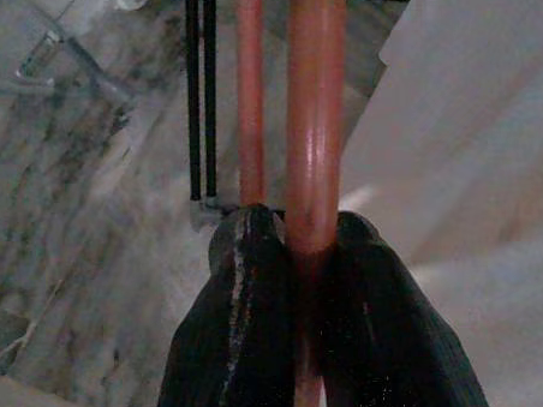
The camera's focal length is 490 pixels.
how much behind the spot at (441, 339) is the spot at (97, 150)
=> 0.861 m
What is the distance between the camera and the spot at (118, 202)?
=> 0.872 m
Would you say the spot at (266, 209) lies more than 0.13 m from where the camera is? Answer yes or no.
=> No
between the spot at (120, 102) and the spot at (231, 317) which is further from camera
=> The spot at (120, 102)
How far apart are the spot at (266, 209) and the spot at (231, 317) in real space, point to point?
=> 0.032 m
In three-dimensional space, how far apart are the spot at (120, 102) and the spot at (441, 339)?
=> 1.000 m
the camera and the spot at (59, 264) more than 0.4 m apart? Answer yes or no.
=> Yes
